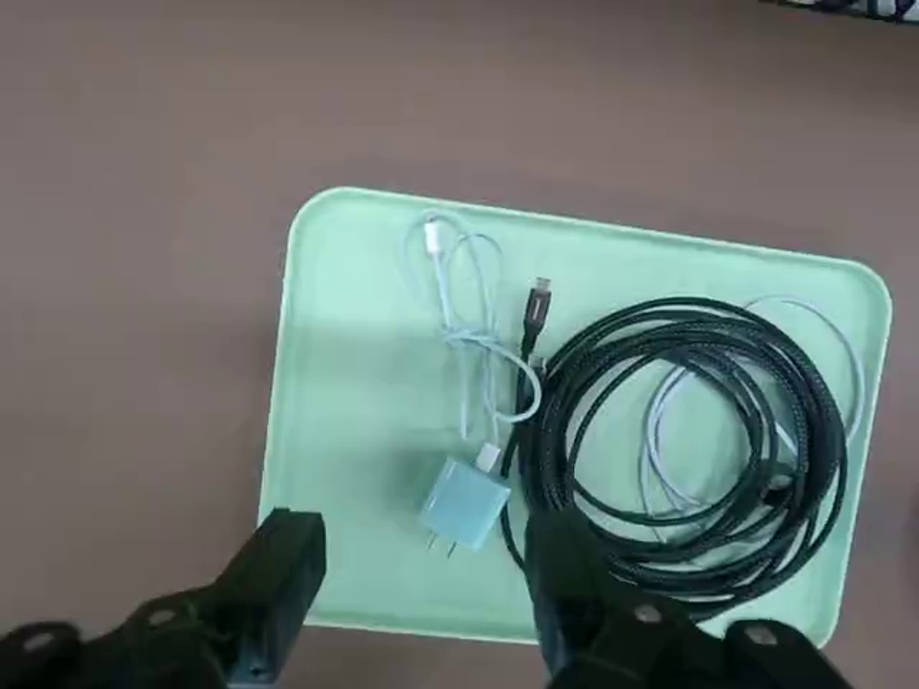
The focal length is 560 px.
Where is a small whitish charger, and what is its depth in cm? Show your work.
Position in the image: (467, 498)
Edges: (447, 539), (494, 445)
Span in pixels = sqrt((494 - 447)**2 + (539 - 445)**2) = 105 px
Actual span ~ 6.3 cm
Depth = focal length * actual span / span in pixels = 560 * 6.3 / 105 = 33.6 cm
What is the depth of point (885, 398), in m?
0.366
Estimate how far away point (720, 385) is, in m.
0.346
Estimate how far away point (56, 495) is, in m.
0.333
